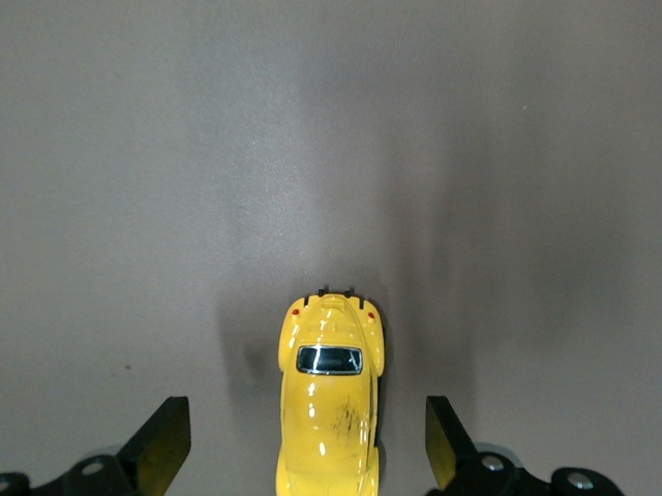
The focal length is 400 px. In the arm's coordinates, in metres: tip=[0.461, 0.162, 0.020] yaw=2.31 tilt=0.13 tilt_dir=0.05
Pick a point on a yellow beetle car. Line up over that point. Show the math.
Yellow beetle car: at (332, 335)
Where the gripper would land: (309, 403)
Error right in the image ≈ 0.011 m
Error up in the image ≈ 0.030 m
Image right, in the arm's axes = (cos(yaw), sin(yaw)) = (cos(2.31), sin(2.31)) = (-0.674, 0.739)
Image up, in the arm's axes = (-sin(yaw), cos(yaw)) = (-0.739, -0.674)
Move = error right × image right + error up × image up = 0.011 × (-0.674, 0.739) + 0.030 × (-0.739, -0.674) = (-0.030, -0.012) m
Target = tip + move = (0.461, 0.162) + (-0.030, -0.012) = (0.431, 0.150) m
Length of the move = √((-0.030)² + (-0.012)²) = 0.032 m
Already lined up (within 0.02 m)? 0.032 ≥ 0.02, so no
